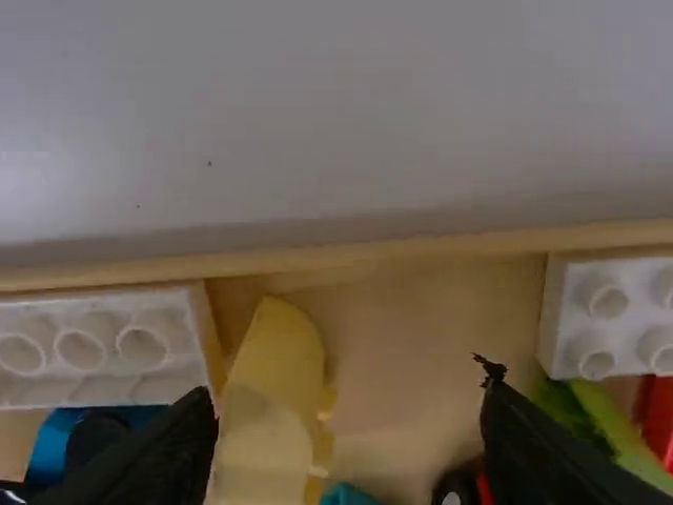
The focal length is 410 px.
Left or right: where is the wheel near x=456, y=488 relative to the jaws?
Horizontally, the wheel near x=456, y=488 is offset from the gripper to the right.
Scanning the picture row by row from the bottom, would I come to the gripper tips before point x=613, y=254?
Yes.
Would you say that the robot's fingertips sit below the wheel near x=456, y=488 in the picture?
No.
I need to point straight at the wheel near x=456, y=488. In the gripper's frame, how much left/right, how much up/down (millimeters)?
In gripper coordinates, pointing the fingers straight at the wheel near x=456, y=488 calls for a shift of 33 millimeters right and 42 millimeters down.
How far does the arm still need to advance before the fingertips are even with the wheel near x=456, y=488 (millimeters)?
The gripper's remaining advance to be level with the wheel near x=456, y=488 is 8 millimeters.
